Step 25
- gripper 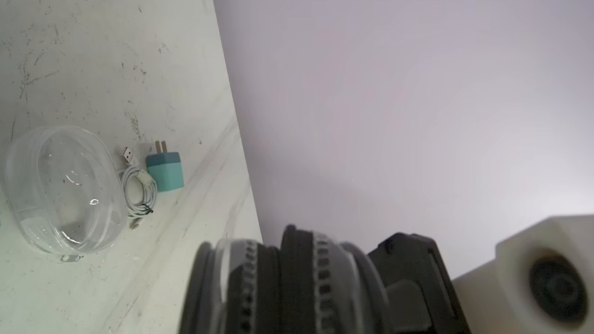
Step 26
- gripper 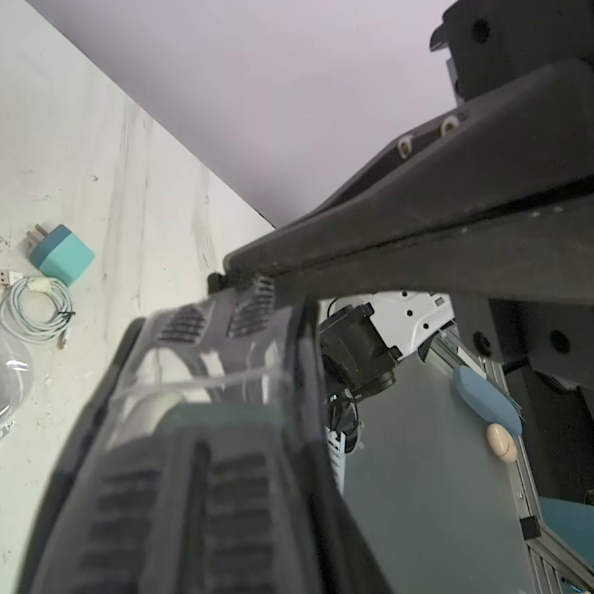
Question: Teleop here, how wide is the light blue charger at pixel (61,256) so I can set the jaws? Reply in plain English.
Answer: The light blue charger at pixel (61,256) has a width of 4.8 cm.

